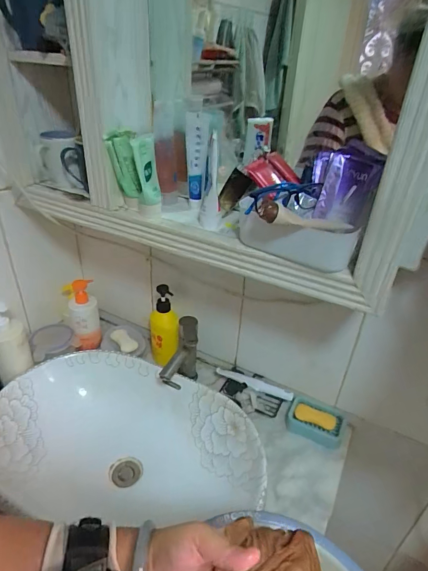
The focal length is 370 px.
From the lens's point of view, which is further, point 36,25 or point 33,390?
point 33,390

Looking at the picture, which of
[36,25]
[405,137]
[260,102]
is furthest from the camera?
[260,102]

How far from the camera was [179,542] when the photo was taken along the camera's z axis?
331 mm

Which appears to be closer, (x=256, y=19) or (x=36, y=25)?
(x=36, y=25)

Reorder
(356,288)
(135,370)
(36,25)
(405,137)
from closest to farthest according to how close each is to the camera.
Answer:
(405,137) < (356,288) < (36,25) < (135,370)

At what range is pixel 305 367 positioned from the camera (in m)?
0.853

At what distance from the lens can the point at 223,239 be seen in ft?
2.012

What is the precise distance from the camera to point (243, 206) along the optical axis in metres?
0.563

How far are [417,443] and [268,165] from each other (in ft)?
2.092

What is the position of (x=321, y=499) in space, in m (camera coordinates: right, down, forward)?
(0.206, 0.409, 0.716)

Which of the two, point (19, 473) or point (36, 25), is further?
point (19, 473)

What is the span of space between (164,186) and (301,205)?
0.953 feet

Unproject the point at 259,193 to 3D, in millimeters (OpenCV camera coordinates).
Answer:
(67, -134, 547)

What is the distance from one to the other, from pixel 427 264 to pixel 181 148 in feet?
1.598

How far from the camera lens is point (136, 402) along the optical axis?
0.897 m

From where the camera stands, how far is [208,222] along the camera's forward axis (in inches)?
25.33

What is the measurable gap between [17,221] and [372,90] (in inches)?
42.07

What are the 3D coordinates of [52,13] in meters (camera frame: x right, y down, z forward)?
(-0.258, -0.433, 0.597)

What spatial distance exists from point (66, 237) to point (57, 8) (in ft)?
1.260

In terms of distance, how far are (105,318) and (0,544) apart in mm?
699

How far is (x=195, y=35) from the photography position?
104.2 centimetres

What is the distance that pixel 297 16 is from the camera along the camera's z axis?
5.748ft

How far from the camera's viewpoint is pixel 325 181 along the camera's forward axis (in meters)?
0.564
